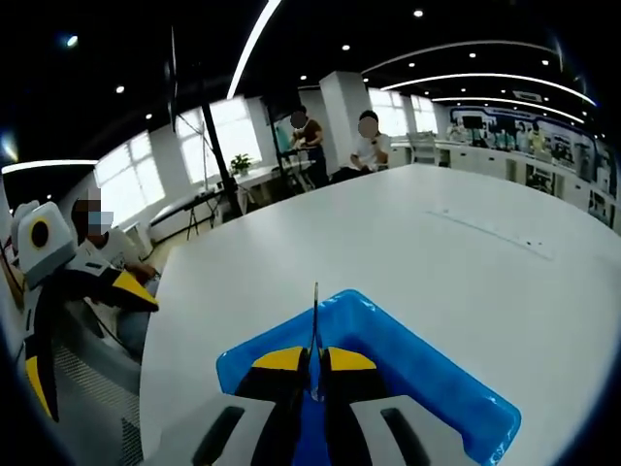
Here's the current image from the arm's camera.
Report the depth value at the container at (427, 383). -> 9.7 cm
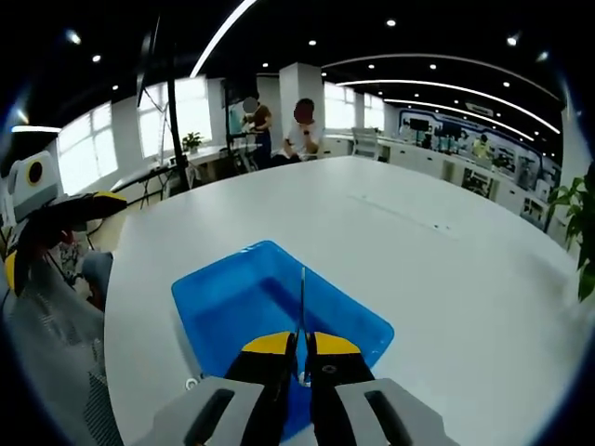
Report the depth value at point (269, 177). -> 66.8 cm
